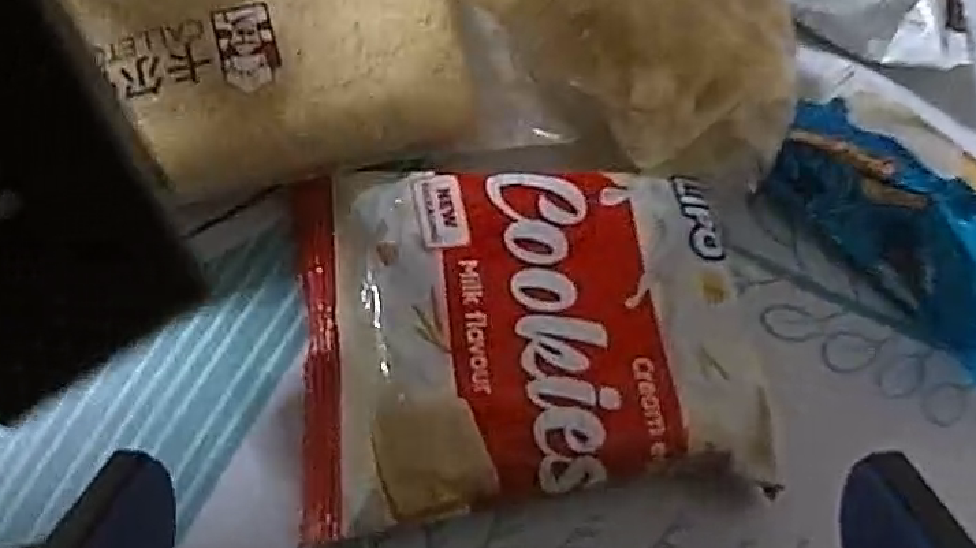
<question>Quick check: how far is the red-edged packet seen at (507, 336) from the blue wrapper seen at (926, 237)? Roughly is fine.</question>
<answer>Around 88 mm</answer>
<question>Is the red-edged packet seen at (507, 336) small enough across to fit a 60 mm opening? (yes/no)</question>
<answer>No</answer>
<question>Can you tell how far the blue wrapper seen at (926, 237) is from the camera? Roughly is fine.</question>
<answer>Around 155 mm</answer>
